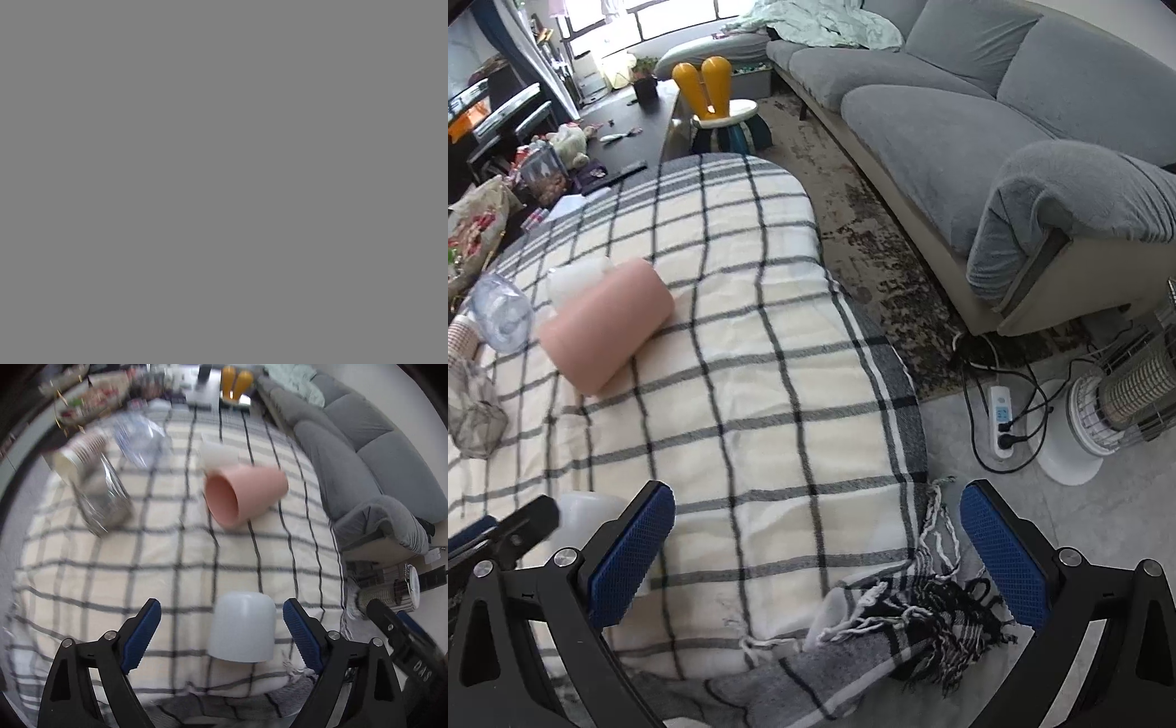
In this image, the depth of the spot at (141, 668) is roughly 15 centimeters.
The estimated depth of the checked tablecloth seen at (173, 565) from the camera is 20 centimeters.
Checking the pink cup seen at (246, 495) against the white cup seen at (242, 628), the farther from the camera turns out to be the pink cup.
